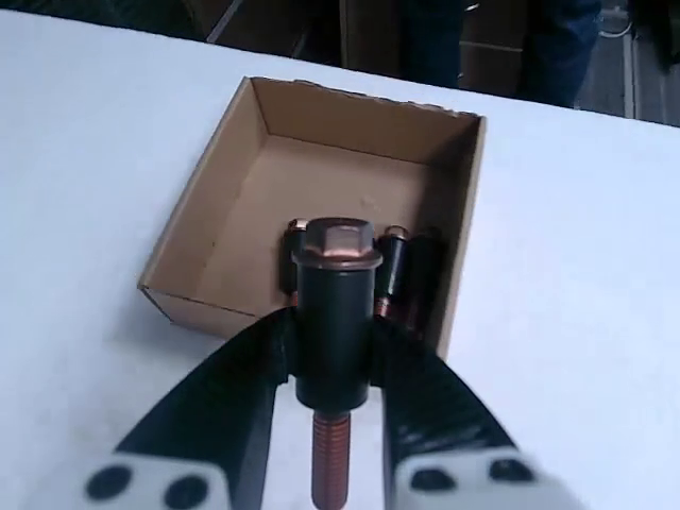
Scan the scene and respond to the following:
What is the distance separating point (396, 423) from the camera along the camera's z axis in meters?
0.090

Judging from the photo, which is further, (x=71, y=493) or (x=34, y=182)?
(x=34, y=182)

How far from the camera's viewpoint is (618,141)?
336 millimetres

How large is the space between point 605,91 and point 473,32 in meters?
0.548

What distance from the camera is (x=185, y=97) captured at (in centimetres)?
37.3

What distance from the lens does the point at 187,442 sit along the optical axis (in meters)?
0.084

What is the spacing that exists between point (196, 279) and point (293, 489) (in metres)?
0.130

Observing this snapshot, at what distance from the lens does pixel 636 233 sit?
29.9 cm

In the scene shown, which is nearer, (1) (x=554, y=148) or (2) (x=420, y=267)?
(2) (x=420, y=267)

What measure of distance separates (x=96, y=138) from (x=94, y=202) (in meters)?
0.060

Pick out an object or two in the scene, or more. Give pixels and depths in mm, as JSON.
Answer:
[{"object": "black sleeve", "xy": [335, 276], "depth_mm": 117}, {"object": "open brown cardboard box", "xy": [207, 227], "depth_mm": 289}]

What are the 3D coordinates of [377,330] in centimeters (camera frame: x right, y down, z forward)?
(0.7, 2.0, 12.9)

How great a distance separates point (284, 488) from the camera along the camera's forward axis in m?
0.234

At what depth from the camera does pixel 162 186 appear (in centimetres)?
32.9

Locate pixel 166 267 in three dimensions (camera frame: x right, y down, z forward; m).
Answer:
(-0.097, 0.006, 0.253)

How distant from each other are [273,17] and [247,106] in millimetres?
1120

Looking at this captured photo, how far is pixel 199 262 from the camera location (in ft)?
0.941

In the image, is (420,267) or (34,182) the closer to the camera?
(420,267)
